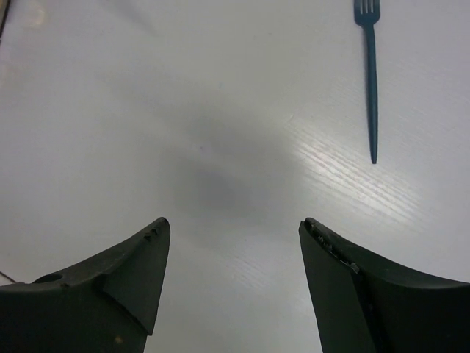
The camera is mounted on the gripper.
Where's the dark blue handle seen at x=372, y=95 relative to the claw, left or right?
right
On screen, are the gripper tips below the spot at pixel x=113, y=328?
no
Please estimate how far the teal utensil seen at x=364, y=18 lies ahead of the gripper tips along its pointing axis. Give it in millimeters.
206
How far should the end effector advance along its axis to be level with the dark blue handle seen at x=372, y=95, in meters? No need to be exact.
0.16
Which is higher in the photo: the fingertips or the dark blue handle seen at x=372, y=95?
the dark blue handle seen at x=372, y=95
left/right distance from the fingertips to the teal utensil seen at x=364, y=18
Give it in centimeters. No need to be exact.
13 to the right
